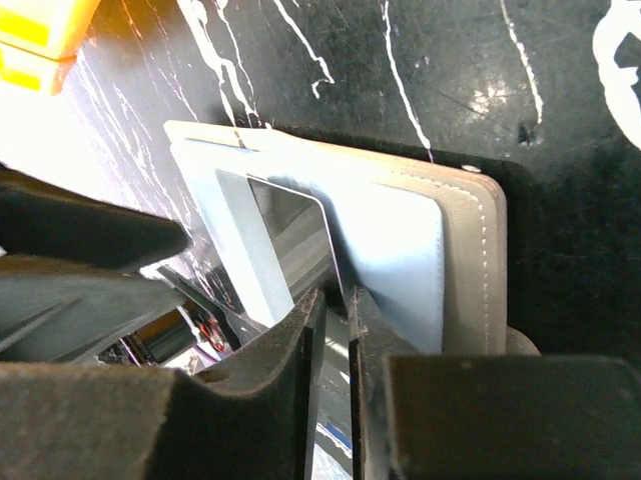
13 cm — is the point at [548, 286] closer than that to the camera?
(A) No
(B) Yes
(B) Yes
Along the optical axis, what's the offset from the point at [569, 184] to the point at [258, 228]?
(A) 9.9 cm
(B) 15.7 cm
(A) 9.9 cm
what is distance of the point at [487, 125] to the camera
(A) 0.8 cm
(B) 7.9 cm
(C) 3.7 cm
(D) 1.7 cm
(B) 7.9 cm
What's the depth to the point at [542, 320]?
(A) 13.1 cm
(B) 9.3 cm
(B) 9.3 cm
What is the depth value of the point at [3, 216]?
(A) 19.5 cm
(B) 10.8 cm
(A) 19.5 cm
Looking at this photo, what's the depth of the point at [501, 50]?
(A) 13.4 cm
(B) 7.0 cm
(B) 7.0 cm
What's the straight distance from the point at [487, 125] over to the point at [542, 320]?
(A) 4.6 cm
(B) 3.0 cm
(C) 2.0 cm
(A) 4.6 cm
